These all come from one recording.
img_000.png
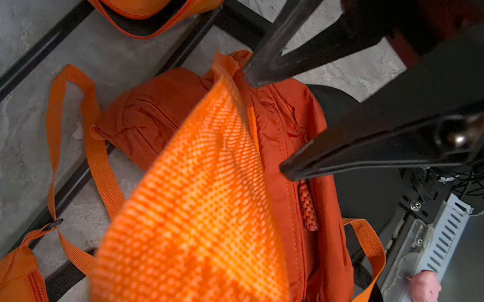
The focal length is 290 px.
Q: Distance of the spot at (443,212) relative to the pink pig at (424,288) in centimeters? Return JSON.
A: {"value_cm": 11.9}
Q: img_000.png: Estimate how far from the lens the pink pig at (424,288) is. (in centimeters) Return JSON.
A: {"value_cm": 37.4}
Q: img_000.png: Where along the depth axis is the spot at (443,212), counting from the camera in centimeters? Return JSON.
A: {"value_cm": 43.4}
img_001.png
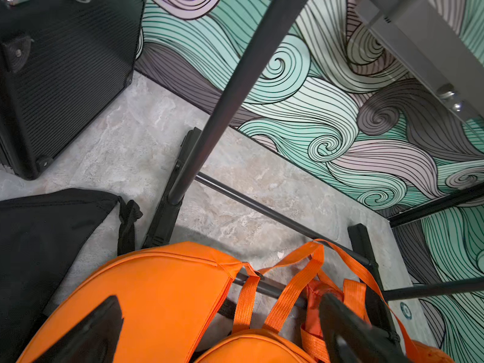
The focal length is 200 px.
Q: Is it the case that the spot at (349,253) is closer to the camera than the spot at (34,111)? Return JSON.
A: {"value": false}
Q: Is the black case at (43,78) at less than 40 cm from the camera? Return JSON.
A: {"value": true}
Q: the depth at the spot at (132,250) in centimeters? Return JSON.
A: {"value_cm": 29.2}
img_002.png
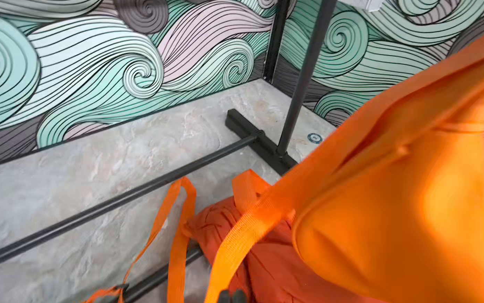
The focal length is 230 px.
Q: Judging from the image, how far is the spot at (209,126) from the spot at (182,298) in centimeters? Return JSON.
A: {"value_cm": 40.9}
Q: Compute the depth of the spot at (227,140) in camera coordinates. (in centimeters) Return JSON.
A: {"value_cm": 60.9}
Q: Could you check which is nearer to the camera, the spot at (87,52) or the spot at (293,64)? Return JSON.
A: {"value": "spot at (87,52)"}
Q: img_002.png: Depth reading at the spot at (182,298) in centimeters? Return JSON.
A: {"value_cm": 32.6}
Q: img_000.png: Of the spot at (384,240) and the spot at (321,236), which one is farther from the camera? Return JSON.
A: {"value": "spot at (384,240)"}
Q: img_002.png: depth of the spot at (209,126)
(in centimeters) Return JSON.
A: {"value_cm": 63.9}
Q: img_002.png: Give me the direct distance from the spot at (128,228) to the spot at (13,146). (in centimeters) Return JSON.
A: {"value_cm": 33.9}
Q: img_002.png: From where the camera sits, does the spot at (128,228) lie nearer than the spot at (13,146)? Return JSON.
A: {"value": true}
